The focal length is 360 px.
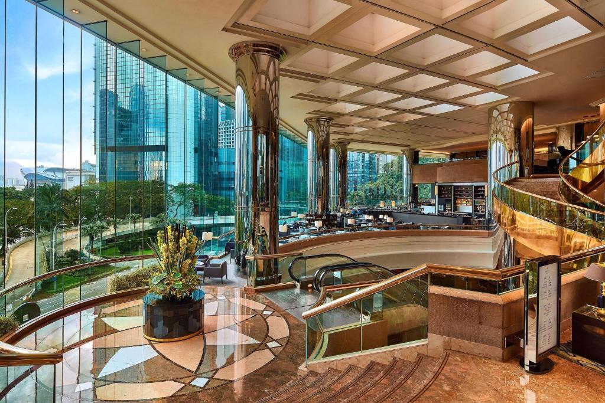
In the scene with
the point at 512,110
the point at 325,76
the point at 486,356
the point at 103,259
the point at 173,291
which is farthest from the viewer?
the point at 512,110

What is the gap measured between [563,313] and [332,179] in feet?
55.6

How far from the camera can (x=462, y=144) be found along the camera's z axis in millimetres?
23156

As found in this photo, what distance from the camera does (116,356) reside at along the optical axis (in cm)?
459

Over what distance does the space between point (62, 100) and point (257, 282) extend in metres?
5.05

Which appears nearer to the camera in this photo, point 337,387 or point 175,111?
point 337,387

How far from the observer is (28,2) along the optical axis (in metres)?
5.97

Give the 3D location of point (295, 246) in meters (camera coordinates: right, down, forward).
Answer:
(-0.21, 1.38, 10.98)

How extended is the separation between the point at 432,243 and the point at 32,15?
1504 cm

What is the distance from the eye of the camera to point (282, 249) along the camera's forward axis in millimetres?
10305

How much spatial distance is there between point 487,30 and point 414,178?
789 inches

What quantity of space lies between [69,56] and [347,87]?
7258 millimetres

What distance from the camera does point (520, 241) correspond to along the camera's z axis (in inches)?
388

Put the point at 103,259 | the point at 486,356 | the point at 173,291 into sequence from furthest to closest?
the point at 103,259
the point at 173,291
the point at 486,356

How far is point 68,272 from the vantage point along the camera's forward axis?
669 centimetres

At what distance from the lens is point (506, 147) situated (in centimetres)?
1212

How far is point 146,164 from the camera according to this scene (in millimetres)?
8969

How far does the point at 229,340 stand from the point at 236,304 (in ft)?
5.66

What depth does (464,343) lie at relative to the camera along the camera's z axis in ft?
11.2

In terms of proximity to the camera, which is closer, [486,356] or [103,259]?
[486,356]

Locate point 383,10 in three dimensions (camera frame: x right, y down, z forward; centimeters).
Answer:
(131, -310, 588)

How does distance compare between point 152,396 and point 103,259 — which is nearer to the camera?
point 152,396

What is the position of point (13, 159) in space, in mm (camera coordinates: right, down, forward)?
(-4492, -662, 5656)
